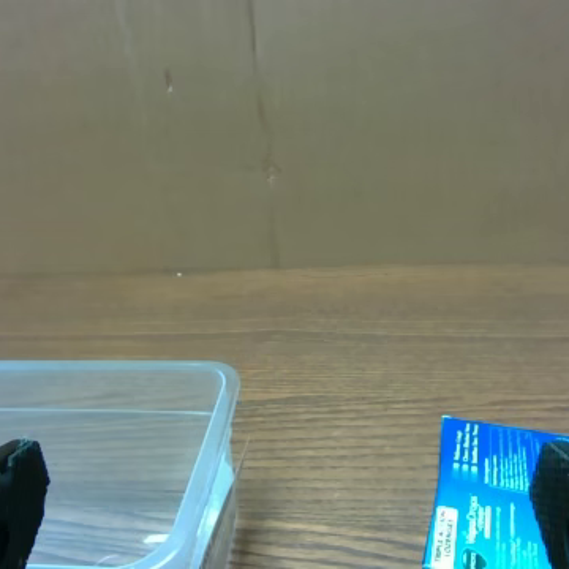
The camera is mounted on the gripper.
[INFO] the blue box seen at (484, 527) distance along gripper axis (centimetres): 11.0
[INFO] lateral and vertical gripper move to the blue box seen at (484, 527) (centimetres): right: 10.1; down: 14.7
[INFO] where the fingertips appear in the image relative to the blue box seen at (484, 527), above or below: above
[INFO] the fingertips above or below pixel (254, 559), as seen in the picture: above
